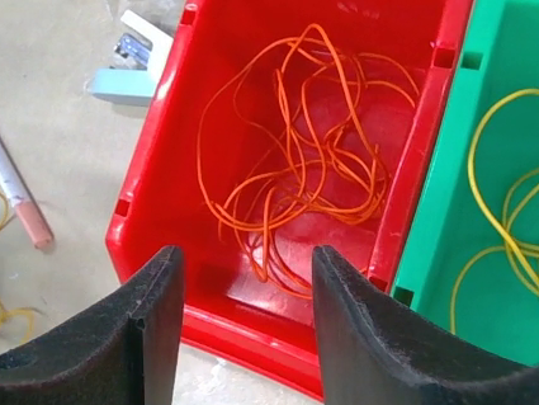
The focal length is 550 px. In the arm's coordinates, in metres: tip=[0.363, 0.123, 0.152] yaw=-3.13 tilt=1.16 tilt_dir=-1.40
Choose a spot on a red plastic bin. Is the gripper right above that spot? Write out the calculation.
Red plastic bin: pixel (393, 12)
Going straight down, the gripper lands at: (347, 290)
Offset right in the picture ~ 0.037 m
Offset up in the picture ~ 0.108 m
Picture right, in the arm's axes = (cos(yaw), sin(yaw)) = (cos(-3.13), sin(-3.13)) = (-1.000, -0.012)
Picture up, in the arm's axes = (-sin(yaw), cos(yaw)) = (0.012, -1.000)
Move = offset right * picture right + offset up * picture up = 0.037 * (-1.000, -0.012) + 0.108 * (0.012, -1.000) = (-0.036, -0.108) m
Target = tip + move = (0.363, 0.123) + (-0.036, -0.108) = (0.327, 0.015) m
Distance to move = sqrt((-0.036)**2 + (-0.108)**2) = 0.114 m
Lined up (within 0.02 m)? 0.114 >= 0.02, so no
